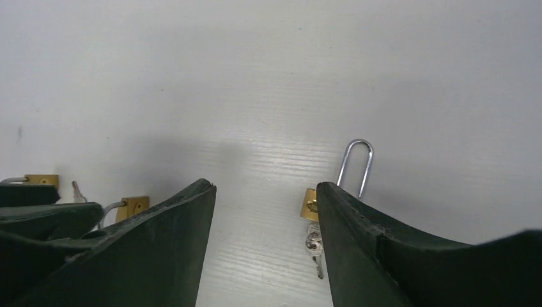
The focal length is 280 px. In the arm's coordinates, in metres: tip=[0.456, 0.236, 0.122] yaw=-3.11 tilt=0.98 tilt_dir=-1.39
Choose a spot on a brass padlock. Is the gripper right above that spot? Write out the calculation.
Brass padlock: pixel (309, 208)
Spot straight below the gripper: (291, 183)
Gap right in the picture ≈ 0.018 m
Gap up in the picture ≈ -0.022 m
Picture right, in the arm's axes = (cos(yaw), sin(yaw)) = (cos(-3.11), sin(-3.11)) = (-1.000, -0.032)
Picture up, in the arm's axes = (-sin(yaw), cos(yaw)) = (0.032, -1.000)
Move = gap right × picture right + gap up × picture up = 0.018 × (-1.000, -0.032) + (-0.022) × (0.032, -1.000) = (-0.019, 0.021) m
New position = tip + move = (0.456, 0.236) + (-0.019, 0.021) = (0.437, 0.257) m
Distance to move = √((-0.019)² + 0.021²) = 0.028 m
Lined up (within 0.02 m)? 0.028 ≥ 0.02, so no
